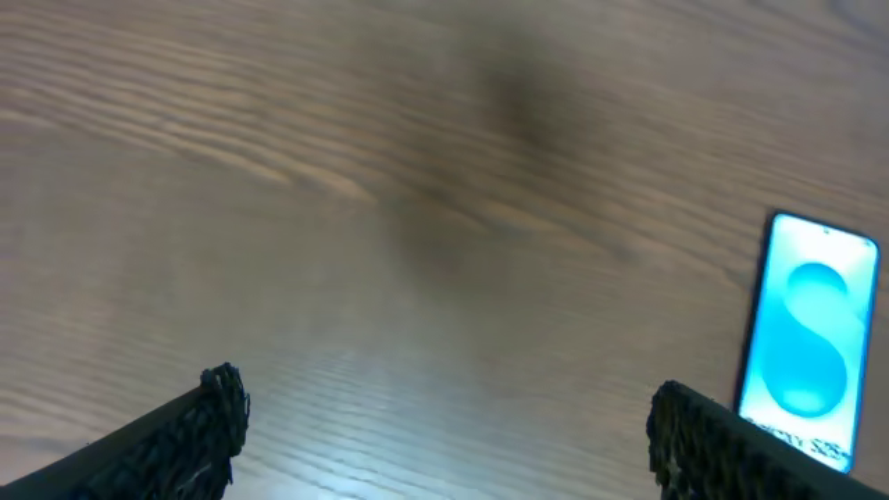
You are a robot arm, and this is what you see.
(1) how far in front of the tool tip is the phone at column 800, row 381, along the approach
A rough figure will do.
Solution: 6 inches
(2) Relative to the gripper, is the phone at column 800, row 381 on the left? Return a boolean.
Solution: false
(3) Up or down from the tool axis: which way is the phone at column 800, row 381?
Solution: down
